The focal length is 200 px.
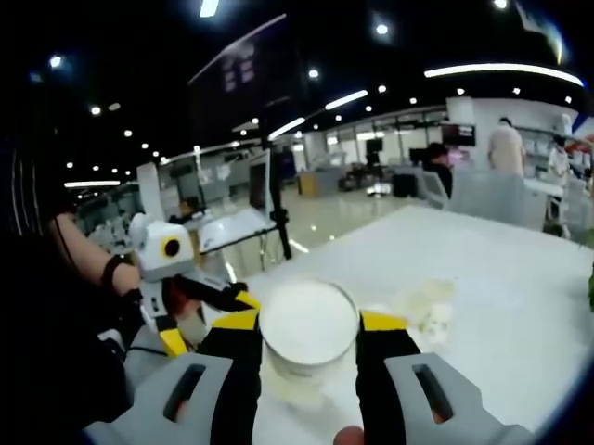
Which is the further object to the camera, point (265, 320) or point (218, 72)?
point (218, 72)

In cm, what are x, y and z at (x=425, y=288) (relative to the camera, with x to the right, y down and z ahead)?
(23.2, 12.4, 32.4)

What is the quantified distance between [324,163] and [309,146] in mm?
672

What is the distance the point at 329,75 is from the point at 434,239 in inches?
153.86

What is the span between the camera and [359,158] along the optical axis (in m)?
5.085

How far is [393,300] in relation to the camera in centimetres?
31.6

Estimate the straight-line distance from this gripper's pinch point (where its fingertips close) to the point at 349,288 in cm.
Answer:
40.6

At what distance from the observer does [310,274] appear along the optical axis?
60.2 cm

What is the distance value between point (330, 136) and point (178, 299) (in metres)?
5.632

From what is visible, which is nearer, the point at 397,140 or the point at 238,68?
the point at 238,68

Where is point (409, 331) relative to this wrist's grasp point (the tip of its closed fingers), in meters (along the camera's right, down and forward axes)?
(0.146, 0.107, 0.114)

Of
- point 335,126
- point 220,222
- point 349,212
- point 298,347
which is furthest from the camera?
point 335,126

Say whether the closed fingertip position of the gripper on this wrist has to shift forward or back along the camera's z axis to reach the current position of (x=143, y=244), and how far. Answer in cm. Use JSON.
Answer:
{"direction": "forward", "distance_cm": 4.3}

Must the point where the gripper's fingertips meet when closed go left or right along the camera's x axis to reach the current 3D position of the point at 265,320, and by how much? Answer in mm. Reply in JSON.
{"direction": "left", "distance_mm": 33}

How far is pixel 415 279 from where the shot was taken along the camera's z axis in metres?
0.473

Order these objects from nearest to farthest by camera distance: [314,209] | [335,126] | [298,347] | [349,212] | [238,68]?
1. [298,347]
2. [238,68]
3. [349,212]
4. [314,209]
5. [335,126]

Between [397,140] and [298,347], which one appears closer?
[298,347]

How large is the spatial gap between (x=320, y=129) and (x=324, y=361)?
225.61 inches

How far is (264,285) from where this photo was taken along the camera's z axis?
58.4 centimetres

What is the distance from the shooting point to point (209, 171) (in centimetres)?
498.1

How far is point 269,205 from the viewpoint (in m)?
0.622

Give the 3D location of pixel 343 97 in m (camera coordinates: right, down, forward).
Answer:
(0.873, -3.073, 3.947)

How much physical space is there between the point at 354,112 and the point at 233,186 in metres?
4.019

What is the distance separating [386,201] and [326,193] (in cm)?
161.6

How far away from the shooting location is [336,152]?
508.9cm

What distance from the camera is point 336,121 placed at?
496.8cm

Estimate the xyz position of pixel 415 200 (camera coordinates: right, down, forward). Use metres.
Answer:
(2.320, -0.544, 3.774)
